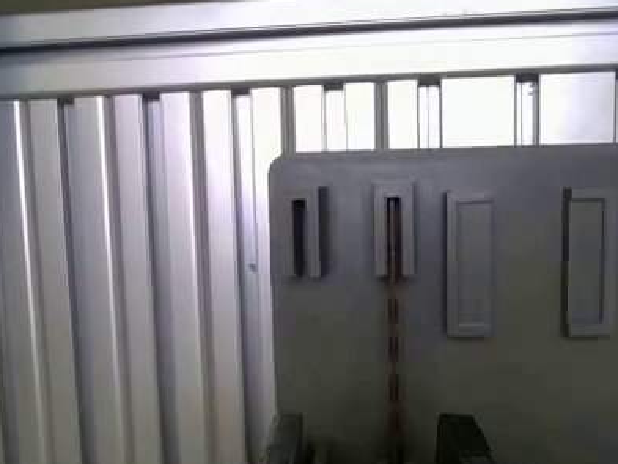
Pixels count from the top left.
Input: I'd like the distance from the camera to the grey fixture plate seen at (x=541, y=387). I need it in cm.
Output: 25.0 centimetres
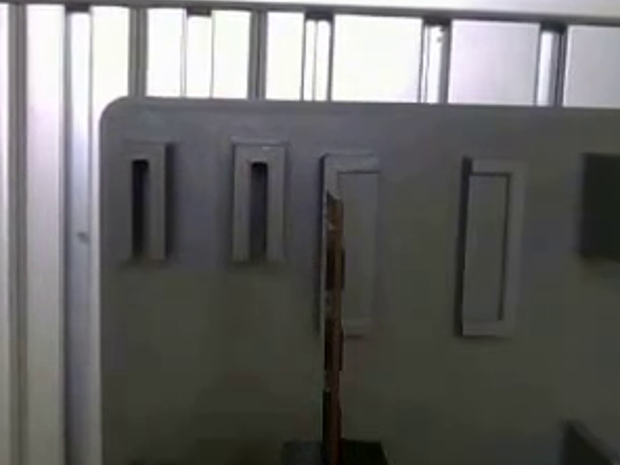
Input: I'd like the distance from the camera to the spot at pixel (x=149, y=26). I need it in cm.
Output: 26.9 centimetres
